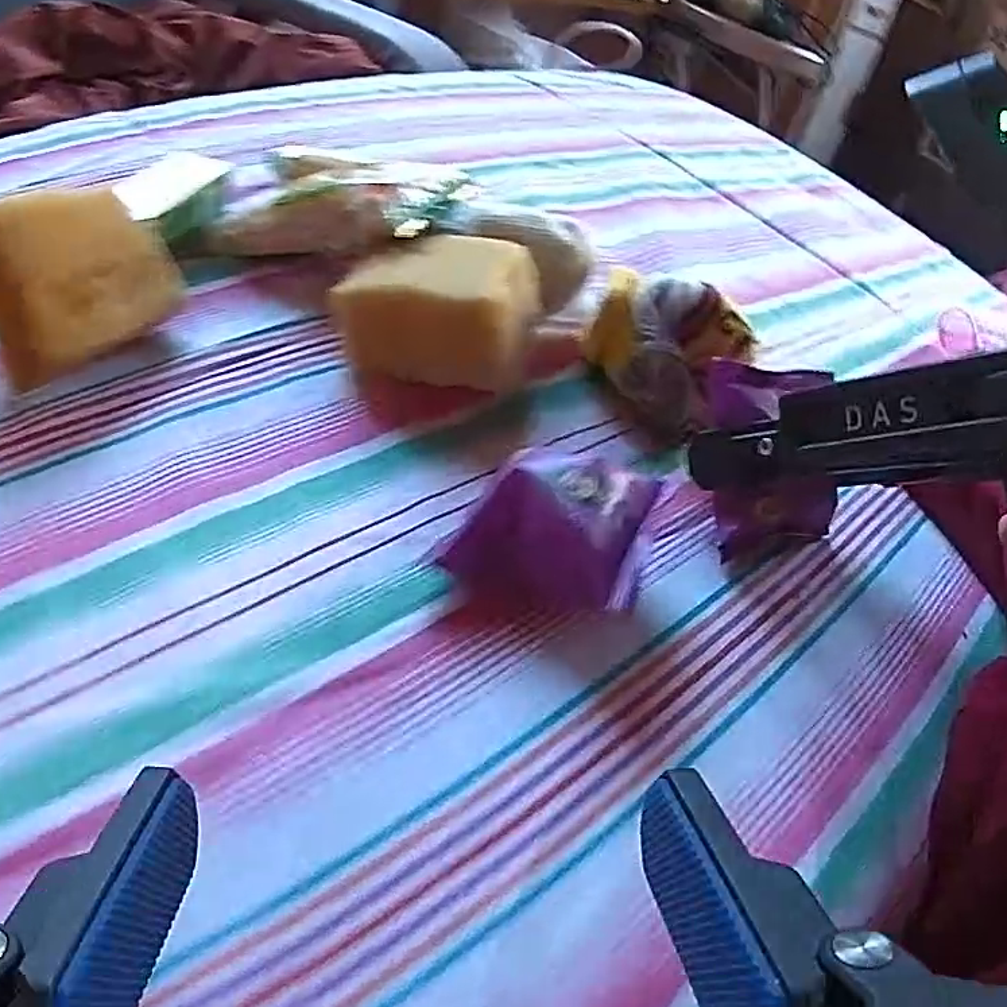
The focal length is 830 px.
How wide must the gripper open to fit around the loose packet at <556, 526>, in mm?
44 mm.
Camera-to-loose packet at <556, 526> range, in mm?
209 mm.
